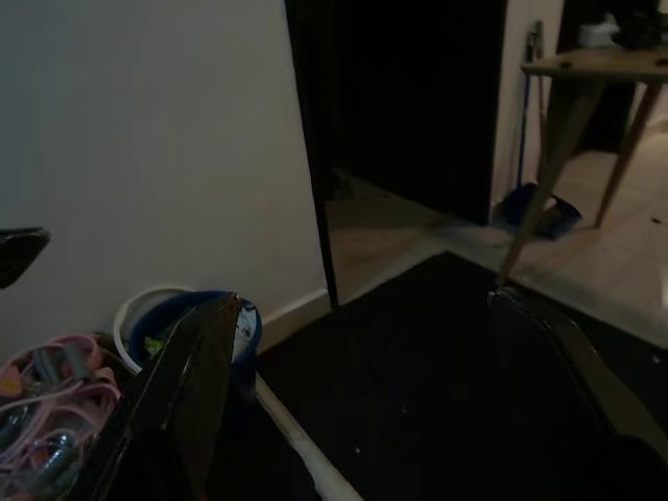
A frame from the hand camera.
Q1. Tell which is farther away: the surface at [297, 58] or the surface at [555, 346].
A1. surface at [297, 58]

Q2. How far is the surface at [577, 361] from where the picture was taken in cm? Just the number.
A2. 7.5

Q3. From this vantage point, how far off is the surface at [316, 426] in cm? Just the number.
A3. 100.8

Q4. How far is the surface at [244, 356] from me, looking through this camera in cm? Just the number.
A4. 90.9

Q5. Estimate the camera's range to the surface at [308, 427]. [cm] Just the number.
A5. 100.8

